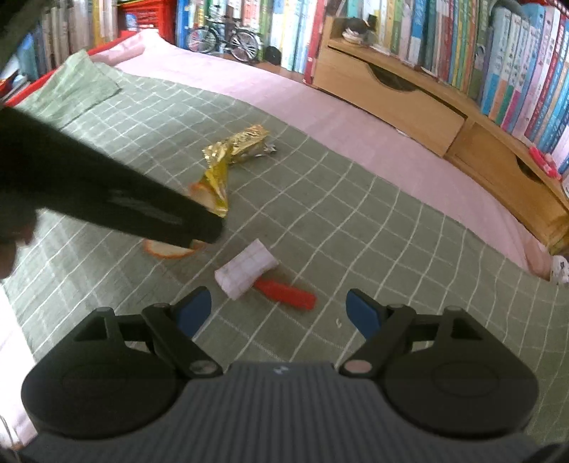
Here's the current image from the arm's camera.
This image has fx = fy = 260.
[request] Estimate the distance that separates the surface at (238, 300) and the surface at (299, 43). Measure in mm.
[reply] About 439 mm, straight-line.
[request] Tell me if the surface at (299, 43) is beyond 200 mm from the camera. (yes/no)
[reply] yes
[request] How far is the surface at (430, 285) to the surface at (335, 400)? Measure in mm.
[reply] It's about 202 mm.
